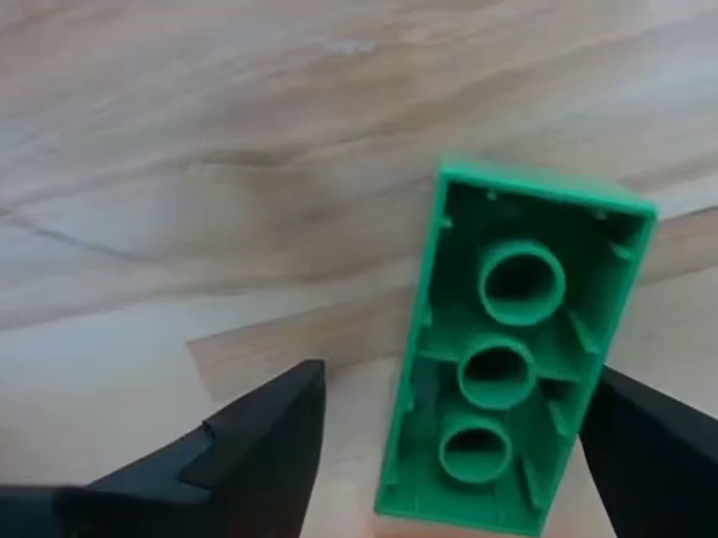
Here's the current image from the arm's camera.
pre-approach fingertip alignment for the green block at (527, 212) (inches; positive means right and down): [0.4, -1.5]
